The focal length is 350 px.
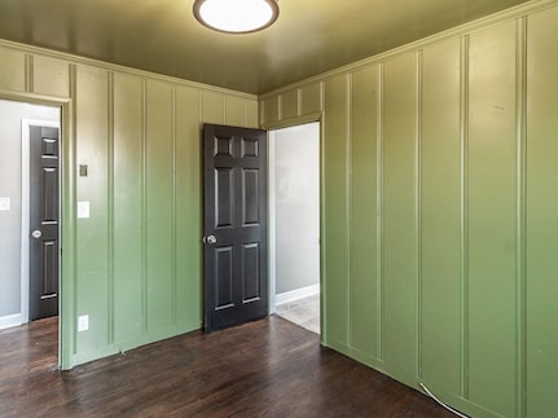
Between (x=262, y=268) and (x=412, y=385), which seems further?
(x=262, y=268)

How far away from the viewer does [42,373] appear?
2.54 metres

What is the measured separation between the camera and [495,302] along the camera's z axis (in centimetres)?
223

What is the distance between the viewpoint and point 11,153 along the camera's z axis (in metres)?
3.28

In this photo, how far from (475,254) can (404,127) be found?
96 cm

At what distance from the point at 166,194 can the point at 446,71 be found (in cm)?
242

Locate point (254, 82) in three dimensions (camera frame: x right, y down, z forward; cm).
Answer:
(-25, -124, 329)

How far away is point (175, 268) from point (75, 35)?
2.07 metres

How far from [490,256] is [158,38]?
2.55 m

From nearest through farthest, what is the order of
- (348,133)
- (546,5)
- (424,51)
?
(546,5)
(424,51)
(348,133)

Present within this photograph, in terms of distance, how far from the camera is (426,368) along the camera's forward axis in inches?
101

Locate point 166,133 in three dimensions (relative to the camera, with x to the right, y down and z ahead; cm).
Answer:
(-106, -70, 310)

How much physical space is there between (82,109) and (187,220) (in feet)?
4.37

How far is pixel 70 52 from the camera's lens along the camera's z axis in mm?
2445

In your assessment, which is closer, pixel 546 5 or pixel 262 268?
pixel 546 5

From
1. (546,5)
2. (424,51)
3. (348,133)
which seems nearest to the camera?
(546,5)

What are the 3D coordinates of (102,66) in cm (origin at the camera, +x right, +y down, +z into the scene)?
(-145, -117, 266)

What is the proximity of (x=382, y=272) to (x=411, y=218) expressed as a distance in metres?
0.49

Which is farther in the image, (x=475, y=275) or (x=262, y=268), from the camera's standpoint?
(x=262, y=268)

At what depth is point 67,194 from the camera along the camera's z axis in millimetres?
2561

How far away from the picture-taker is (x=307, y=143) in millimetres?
4548

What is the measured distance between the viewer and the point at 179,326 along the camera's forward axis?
3.30 m

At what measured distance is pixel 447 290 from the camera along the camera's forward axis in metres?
2.43
